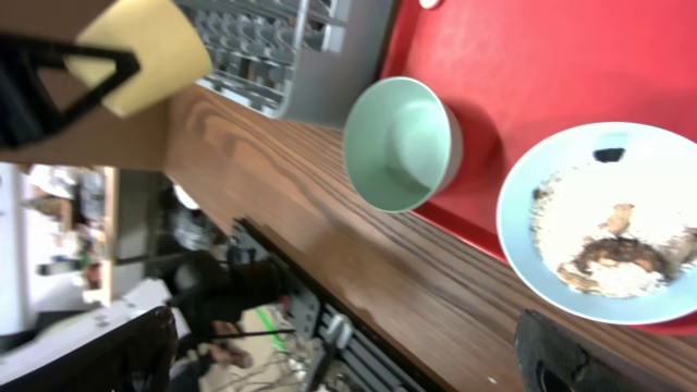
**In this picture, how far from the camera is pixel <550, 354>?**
Approximately 7.8 centimeters.

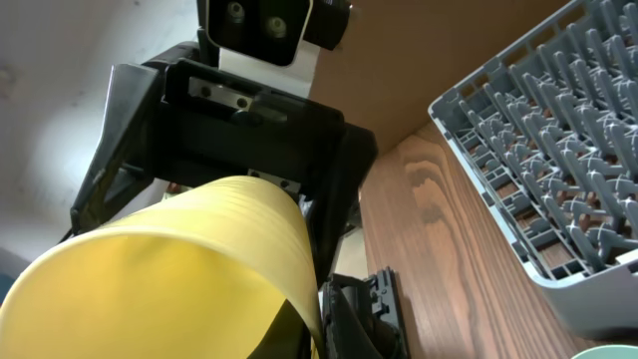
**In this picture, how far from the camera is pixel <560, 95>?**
Approximately 49.9 centimeters.

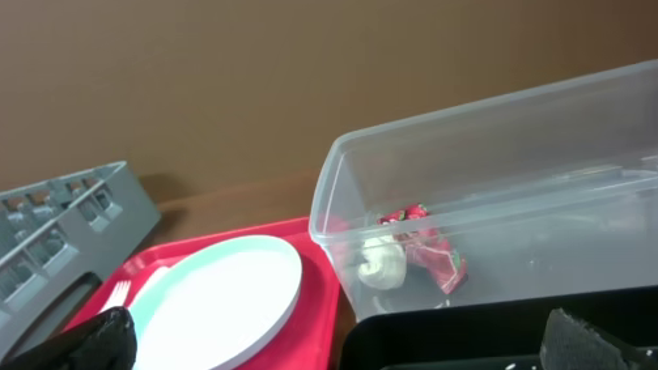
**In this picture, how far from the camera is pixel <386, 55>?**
Approximately 54.8 centimeters.

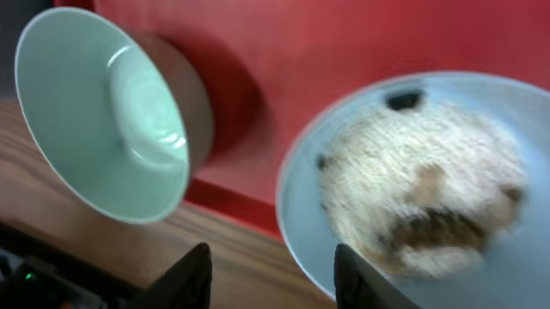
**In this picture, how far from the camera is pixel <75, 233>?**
Approximately 30.2 centimeters.

